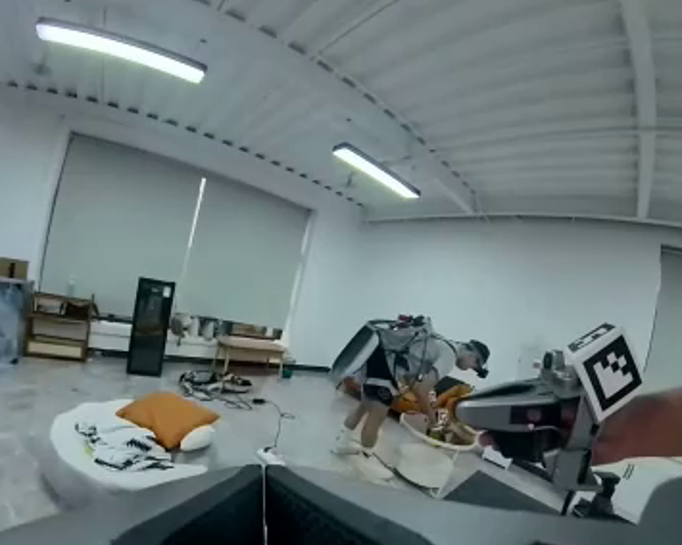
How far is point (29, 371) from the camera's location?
1525mm

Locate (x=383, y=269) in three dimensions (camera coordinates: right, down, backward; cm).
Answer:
(65.3, -4.9, -463.5)

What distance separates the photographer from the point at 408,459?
2.077m

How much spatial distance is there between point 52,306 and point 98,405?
1.972m

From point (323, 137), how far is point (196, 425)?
117.40 inches

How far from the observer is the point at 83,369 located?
2011 mm

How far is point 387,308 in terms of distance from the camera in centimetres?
441.9

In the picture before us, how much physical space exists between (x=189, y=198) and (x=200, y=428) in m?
3.074

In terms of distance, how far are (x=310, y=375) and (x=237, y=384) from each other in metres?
1.713

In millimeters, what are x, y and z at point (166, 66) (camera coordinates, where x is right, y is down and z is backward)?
(-1037, -1434, -1545)

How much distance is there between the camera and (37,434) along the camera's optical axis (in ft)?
3.065

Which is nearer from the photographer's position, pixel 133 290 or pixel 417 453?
pixel 417 453

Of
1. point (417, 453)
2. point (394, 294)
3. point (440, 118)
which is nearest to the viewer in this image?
point (417, 453)

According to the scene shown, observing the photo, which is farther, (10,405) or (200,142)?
(200,142)

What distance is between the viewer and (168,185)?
3218 mm

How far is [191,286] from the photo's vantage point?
343.6cm

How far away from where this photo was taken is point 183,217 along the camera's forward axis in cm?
336.2

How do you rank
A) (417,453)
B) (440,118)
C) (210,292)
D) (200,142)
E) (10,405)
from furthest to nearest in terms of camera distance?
(210,292)
(200,142)
(440,118)
(417,453)
(10,405)

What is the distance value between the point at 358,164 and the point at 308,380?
288.6cm

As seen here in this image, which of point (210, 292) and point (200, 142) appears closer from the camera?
point (200, 142)

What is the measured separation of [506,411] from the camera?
0.885 feet

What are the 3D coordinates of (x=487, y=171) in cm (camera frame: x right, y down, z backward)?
(158.1, -109.5, -314.0)

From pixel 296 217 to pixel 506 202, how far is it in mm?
2828
